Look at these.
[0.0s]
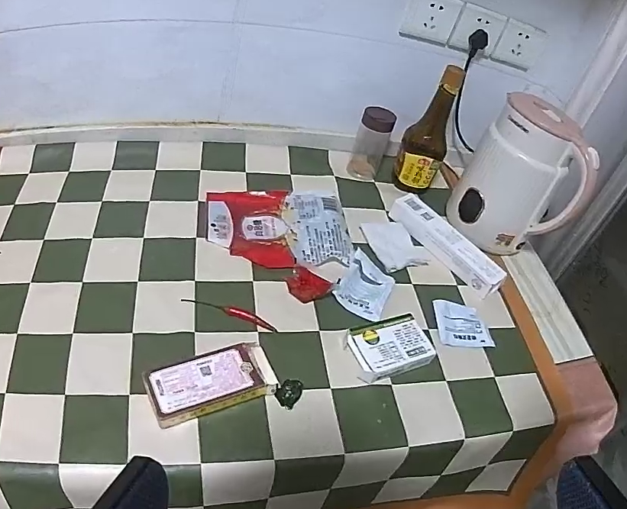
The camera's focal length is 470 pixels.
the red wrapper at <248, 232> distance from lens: 50.2 centimeters.
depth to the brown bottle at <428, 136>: 55.3 centimeters.
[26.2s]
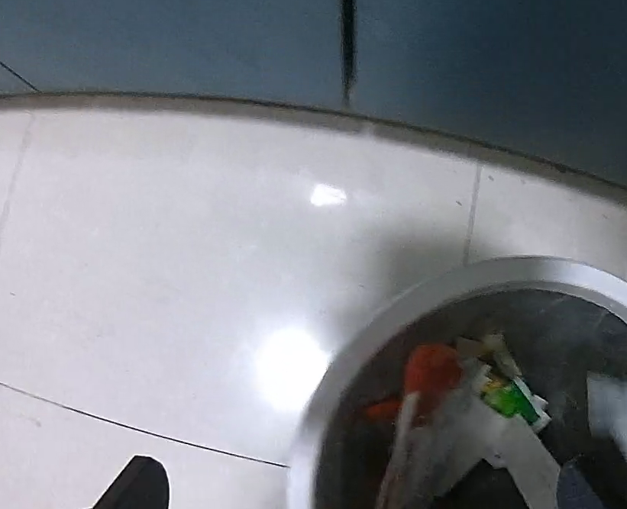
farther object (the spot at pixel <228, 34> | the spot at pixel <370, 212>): The spot at pixel <370, 212>.
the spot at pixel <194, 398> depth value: 45.3 centimeters.
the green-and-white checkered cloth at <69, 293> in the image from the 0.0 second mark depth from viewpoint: 40.7 centimeters.
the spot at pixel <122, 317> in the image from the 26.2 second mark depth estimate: 46.9 centimeters.
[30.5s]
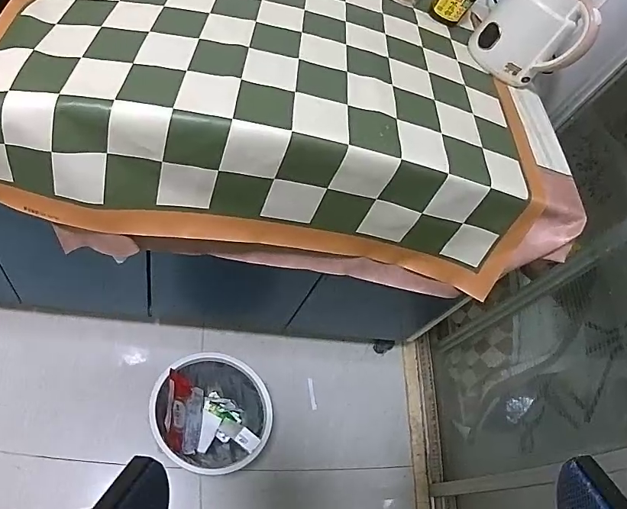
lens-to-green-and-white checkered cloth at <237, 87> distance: 53.0 centimeters.
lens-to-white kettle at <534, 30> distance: 65.0 centimeters.
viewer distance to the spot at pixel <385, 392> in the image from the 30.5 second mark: 124.8 centimeters.
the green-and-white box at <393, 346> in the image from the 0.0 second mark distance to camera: 42.5 centimeters.
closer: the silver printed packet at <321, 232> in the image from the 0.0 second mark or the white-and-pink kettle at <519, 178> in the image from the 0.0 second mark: The white-and-pink kettle.
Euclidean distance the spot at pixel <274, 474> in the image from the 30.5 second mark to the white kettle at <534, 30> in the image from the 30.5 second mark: 109.6 centimeters.
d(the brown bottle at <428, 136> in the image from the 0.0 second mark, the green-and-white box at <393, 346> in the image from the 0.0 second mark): 27.3 centimeters.
